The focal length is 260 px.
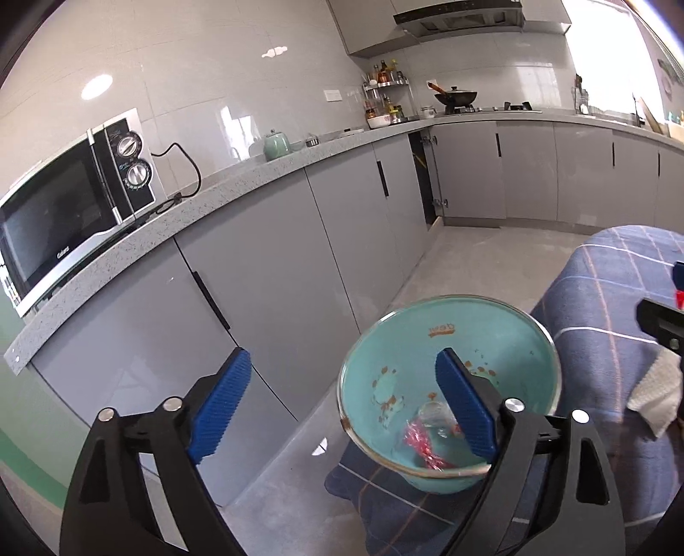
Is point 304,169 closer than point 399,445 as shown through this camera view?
No

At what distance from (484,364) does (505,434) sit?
0.315 m

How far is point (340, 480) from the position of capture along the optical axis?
0.348m

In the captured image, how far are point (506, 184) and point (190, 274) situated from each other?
68.30 inches

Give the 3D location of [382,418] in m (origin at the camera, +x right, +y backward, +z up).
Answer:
(0.056, -0.332, -0.193)

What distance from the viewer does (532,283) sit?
1065 mm

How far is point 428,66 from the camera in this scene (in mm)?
1528

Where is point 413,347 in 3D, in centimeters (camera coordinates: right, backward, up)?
(9.5, -33.8, -8.8)

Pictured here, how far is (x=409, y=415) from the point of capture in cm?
37.4

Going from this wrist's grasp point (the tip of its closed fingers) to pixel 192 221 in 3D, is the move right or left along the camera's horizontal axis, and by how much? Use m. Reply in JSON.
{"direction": "left", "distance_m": 0.277}

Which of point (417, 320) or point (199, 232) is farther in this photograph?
point (199, 232)

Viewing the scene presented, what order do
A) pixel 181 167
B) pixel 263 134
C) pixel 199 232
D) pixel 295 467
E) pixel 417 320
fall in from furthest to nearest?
pixel 263 134, pixel 181 167, pixel 295 467, pixel 199 232, pixel 417 320

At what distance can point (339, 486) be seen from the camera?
41.3 cm

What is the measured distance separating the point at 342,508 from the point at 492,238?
163.3 cm

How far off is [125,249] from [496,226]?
1.918 metres

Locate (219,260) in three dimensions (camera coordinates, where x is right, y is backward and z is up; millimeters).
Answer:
(-254, -502, 43)

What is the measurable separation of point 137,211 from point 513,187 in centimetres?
184.4

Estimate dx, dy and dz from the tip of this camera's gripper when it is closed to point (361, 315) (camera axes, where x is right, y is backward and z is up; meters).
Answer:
(0.073, -0.847, -0.094)

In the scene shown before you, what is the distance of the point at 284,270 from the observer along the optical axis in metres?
0.654

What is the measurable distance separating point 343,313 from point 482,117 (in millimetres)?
1416

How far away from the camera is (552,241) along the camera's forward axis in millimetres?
1262

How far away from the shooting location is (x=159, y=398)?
0.403 meters

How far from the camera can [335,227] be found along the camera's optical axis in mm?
791

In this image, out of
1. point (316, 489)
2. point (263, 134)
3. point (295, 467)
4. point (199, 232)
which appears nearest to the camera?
point (199, 232)

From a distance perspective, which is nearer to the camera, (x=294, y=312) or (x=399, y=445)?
(x=399, y=445)

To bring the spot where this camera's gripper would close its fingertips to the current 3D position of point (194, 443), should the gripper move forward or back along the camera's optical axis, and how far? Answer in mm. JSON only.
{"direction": "back", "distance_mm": 74}

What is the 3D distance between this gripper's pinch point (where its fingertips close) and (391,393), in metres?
0.263
